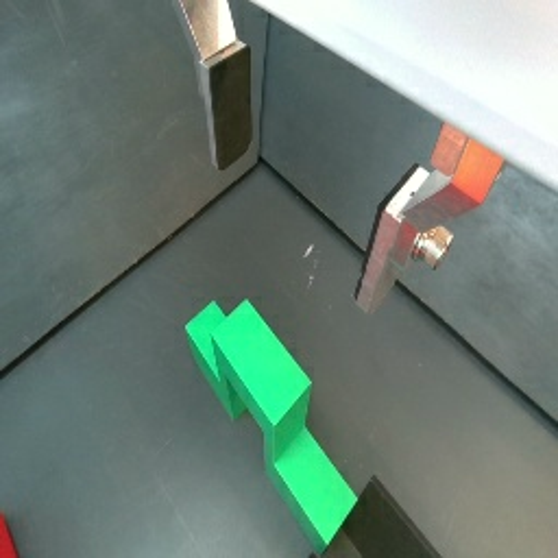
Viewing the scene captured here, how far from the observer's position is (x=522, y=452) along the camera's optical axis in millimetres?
280

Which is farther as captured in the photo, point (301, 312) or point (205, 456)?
point (301, 312)

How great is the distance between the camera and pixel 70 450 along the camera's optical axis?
28.0 cm

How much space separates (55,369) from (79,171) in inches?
5.65

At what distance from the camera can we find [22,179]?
30.6cm

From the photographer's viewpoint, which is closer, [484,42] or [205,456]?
[484,42]

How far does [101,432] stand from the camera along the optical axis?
287 millimetres

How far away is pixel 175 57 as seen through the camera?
1.216ft

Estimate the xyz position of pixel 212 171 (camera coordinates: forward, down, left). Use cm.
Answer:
(40.3, -9.8, 7.1)

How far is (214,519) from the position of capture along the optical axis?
0.257m

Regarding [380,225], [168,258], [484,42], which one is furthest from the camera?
[168,258]

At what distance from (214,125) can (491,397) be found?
29.7cm

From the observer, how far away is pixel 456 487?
0.878 ft

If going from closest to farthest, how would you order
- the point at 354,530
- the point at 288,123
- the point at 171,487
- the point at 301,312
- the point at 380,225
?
the point at 380,225
the point at 354,530
the point at 171,487
the point at 301,312
the point at 288,123

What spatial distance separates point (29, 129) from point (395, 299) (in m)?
0.369

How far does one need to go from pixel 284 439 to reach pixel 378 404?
116 mm

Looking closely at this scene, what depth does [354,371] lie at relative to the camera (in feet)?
1.026

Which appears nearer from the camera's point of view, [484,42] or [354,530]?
[484,42]

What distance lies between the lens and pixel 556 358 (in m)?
0.280

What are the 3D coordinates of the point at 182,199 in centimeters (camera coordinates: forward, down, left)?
(38.5, -6.9, 10.2)

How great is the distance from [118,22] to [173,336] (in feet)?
0.798

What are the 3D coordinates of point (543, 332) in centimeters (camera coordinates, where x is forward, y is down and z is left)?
(28.4, 3.2, -22.8)

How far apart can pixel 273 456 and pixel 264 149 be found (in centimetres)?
30.2
